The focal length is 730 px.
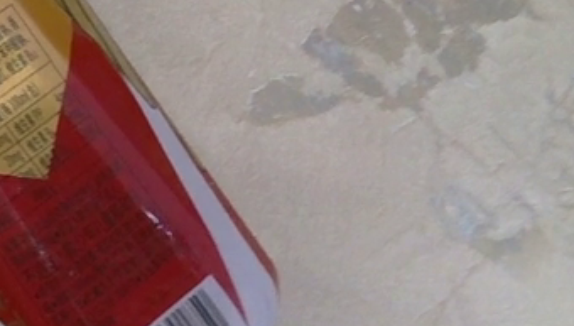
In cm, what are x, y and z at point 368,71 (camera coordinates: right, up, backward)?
(2.5, 2.8, -24.9)

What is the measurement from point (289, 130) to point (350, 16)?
0.042 meters

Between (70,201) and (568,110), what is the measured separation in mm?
214

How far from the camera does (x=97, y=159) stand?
13.5 centimetres

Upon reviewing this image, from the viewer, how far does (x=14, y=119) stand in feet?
0.421

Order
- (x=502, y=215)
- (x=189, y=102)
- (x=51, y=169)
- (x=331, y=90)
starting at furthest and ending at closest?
(x=502, y=215) → (x=331, y=90) → (x=189, y=102) → (x=51, y=169)

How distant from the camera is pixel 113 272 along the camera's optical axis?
0.441 feet

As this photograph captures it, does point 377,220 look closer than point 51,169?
No

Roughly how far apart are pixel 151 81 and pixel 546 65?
0.149 metres

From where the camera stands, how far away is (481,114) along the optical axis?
10.68 inches

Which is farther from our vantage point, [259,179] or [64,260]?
[259,179]

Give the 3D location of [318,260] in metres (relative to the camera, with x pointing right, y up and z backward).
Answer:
(0.009, -0.032, -0.237)

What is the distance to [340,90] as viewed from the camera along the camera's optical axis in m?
0.243

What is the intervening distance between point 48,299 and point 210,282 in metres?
0.032

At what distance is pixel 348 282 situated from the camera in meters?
0.242

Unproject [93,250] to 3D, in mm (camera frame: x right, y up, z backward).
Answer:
(-36, -16, -133)

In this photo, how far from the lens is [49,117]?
0.431 ft

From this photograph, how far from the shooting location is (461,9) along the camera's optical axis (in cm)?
26.8

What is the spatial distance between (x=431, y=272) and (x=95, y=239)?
15.3 cm

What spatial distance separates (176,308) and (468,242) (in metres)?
0.152

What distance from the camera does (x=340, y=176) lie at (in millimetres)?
242

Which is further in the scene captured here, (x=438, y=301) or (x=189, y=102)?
(x=438, y=301)

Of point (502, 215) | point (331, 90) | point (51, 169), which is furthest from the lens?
point (502, 215)
